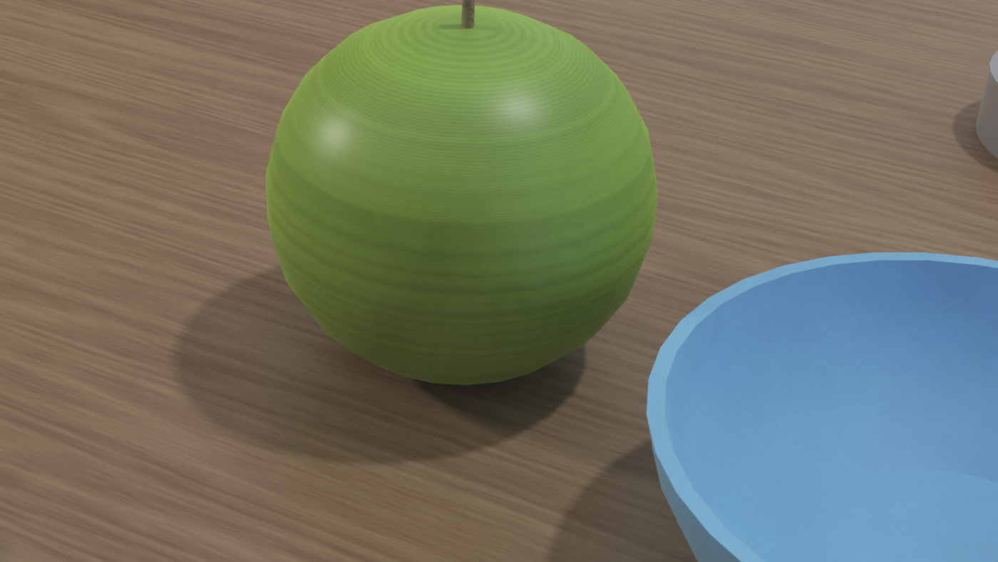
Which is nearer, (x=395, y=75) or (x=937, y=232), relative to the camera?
(x=395, y=75)

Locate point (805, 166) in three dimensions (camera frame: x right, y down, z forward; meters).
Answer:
(0.083, -0.031, 0.417)

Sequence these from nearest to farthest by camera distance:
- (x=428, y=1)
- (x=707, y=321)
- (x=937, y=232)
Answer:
1. (x=707, y=321)
2. (x=937, y=232)
3. (x=428, y=1)

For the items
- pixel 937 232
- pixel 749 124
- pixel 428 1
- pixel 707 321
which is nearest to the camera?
pixel 707 321

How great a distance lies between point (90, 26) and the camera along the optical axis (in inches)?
18.84

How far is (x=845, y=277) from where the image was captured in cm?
30.2

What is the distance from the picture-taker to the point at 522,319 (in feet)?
0.949

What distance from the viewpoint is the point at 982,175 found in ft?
1.368

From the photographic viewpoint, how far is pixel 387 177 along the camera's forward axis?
280 mm

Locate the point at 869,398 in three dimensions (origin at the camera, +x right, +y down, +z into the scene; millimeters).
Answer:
(73, 23, 304)

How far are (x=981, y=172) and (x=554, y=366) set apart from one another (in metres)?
0.155

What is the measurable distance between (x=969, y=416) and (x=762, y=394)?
0.043m

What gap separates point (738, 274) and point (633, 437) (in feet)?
0.236

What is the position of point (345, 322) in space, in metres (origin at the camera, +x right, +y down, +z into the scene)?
(-0.030, 0.008, 0.297)

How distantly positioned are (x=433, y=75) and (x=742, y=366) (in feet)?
0.262

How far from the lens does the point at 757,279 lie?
0.294 meters

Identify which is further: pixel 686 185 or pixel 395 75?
pixel 686 185

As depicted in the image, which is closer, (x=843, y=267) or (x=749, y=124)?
(x=843, y=267)

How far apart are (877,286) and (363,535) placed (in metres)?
0.112

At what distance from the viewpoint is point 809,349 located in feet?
0.990

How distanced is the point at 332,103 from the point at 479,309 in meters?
0.048

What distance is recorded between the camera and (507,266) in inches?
11.11

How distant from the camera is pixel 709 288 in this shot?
0.361m
